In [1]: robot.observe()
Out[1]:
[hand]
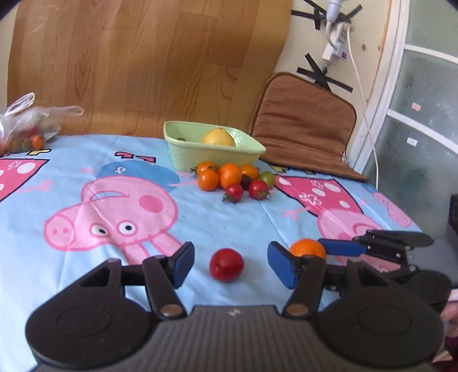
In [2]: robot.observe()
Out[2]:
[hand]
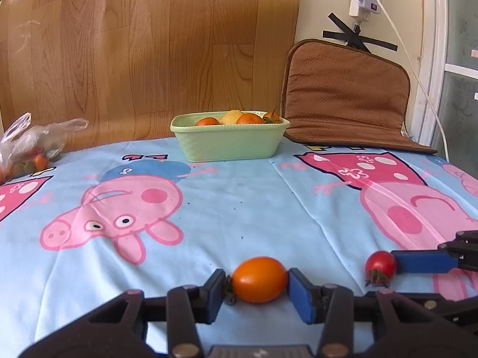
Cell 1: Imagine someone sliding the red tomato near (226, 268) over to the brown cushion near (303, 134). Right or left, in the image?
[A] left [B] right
B
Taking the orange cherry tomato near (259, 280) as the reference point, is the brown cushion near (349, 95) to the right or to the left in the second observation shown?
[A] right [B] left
A
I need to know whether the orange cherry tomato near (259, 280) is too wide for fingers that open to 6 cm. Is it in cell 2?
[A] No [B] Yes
A
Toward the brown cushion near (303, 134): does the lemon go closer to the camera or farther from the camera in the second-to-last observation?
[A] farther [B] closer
A
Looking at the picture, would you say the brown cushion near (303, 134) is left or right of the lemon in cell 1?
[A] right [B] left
A
